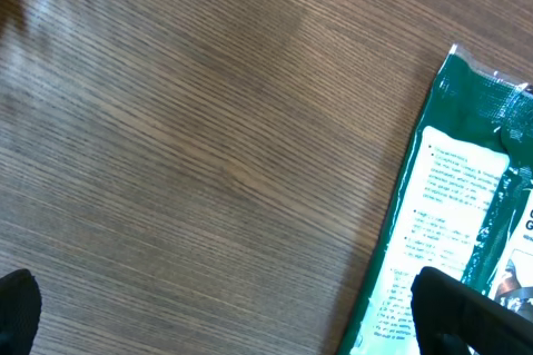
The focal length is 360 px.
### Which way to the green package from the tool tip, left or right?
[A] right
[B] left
A

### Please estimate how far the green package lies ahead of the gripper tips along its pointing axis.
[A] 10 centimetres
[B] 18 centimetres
A

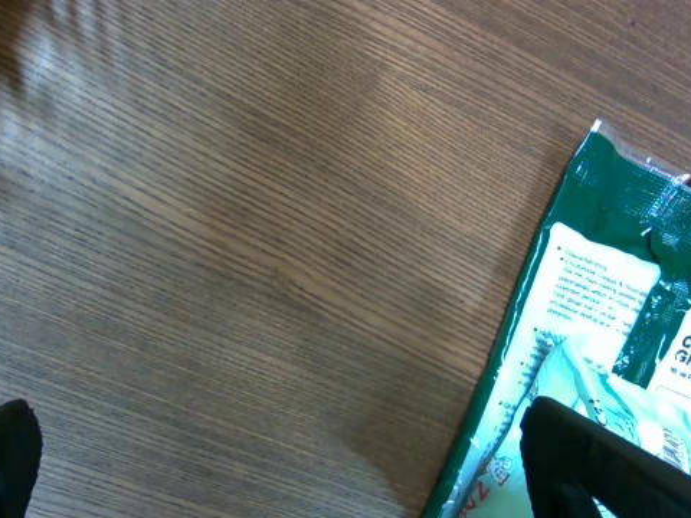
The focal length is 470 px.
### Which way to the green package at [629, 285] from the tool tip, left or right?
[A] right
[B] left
A

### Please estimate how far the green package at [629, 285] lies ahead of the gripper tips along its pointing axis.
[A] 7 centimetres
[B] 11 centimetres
B

